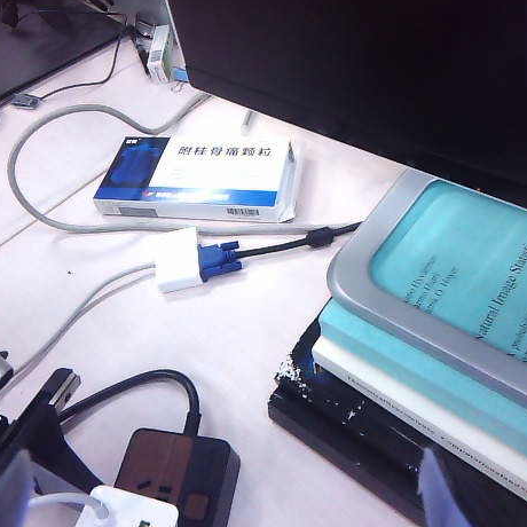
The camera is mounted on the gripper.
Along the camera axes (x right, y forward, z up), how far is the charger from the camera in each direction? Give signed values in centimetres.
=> (-6.7, 25.5, -12.6)
